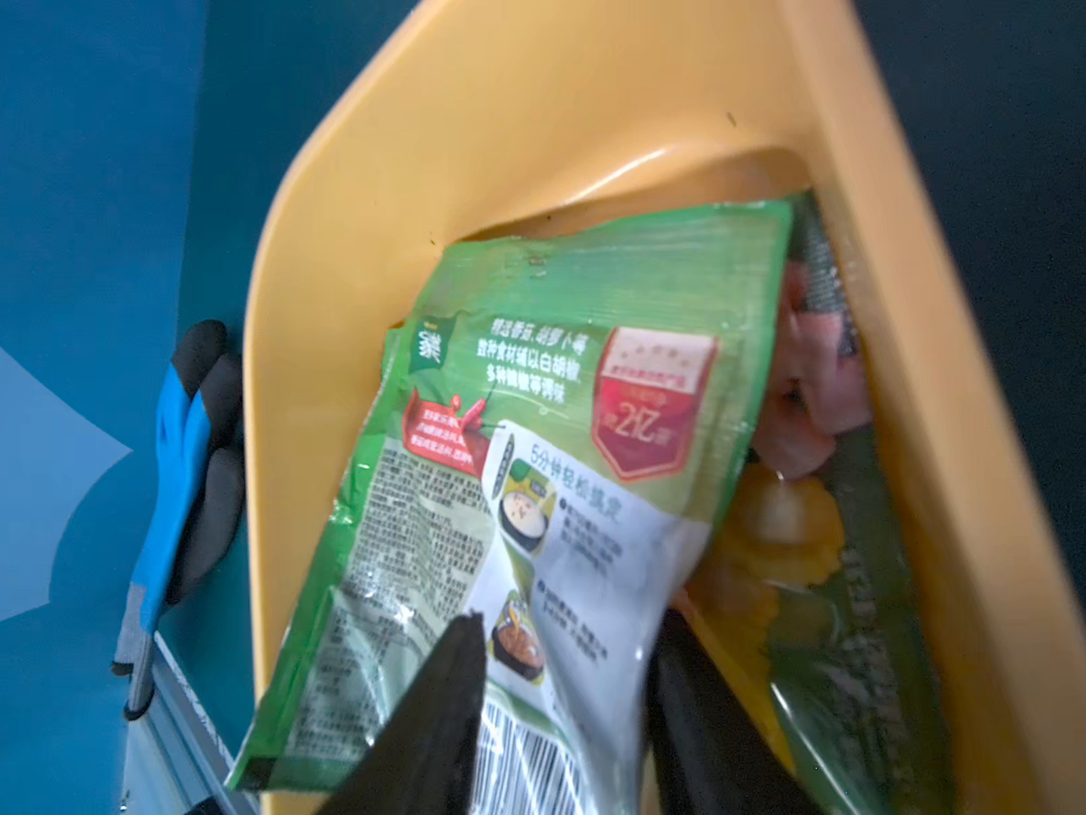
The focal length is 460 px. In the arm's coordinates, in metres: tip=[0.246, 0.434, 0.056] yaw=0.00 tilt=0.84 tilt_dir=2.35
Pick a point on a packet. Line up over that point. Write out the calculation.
Packet: pixel (549, 454)
Spot straight below the gripper: (553, 651)
Error right in the image ≈ -0.002 m
Error up in the image ≈ 0.038 m
Image right, in the arm's axes = (cos(yaw), sin(yaw)) = (cos(0.00), sin(0.00)) = (1.000, 0.000)
Image up, in the arm's axes = (-sin(yaw), cos(yaw)) = (0.000, 1.000)
Move = error right × image right + error up × image up = -0.002 × (1.000, 0.000) + 0.038 × (0.000, 1.000) = (-0.002, 0.038) m
Target = tip + move = (0.246, 0.434) + (-0.002, 0.038) = (0.244, 0.472) m
Distance to move = √((-0.002)² + 0.038²) = 0.038 m
Lined up before moving (within 0.02 m)? 0.038 ≥ 0.02, so no
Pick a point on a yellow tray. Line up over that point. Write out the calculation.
Yellow tray: pixel (535, 117)
Spot straight below the gripper: (553, 651)
Error right in the image ≈ -0.017 m
Error up in the image ≈ 0.125 m
Image right, in the arm's axes = (cos(yaw), sin(yaw)) = (cos(0.00), sin(0.00)) = (1.000, 0.000)
Image up, in the arm's axes = (-sin(yaw), cos(yaw)) = (0.000, 1.000)
Move = error right × image right + error up × image up = -0.017 × (1.000, 0.000) + 0.125 × (0.000, 1.000) = (-0.017, 0.125) m
Target = tip + move = (0.246, 0.434) + (-0.017, 0.125) = (0.229, 0.559) m
Distance to move = √((-0.017)² + 0.125²) = 0.126 m
Lined up before moving (within 0.02 m)? 0.126 ≥ 0.02, so no
